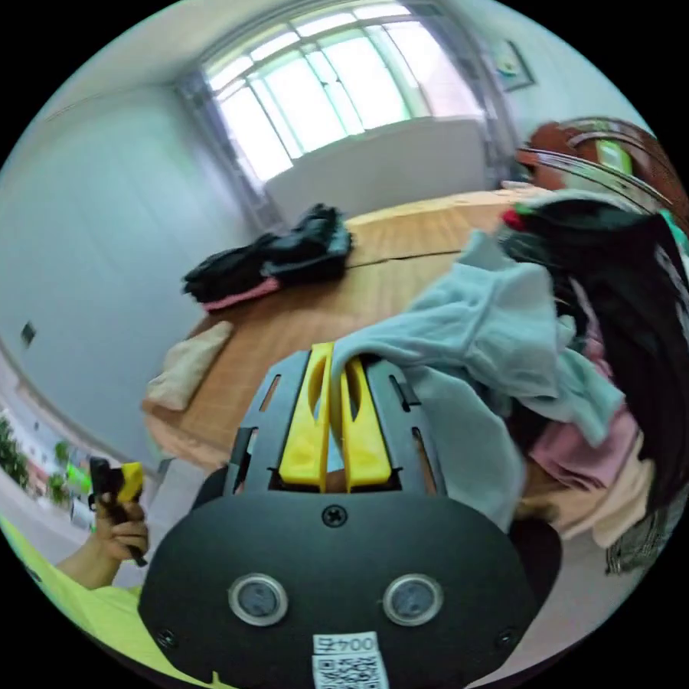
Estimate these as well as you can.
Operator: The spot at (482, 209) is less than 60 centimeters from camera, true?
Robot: No.
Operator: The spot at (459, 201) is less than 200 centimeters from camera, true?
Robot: Yes.
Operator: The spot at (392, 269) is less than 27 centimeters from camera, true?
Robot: No.
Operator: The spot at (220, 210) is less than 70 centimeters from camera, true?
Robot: No.
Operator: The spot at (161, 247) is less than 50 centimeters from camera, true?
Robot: No.
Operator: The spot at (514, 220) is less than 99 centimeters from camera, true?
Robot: Yes.
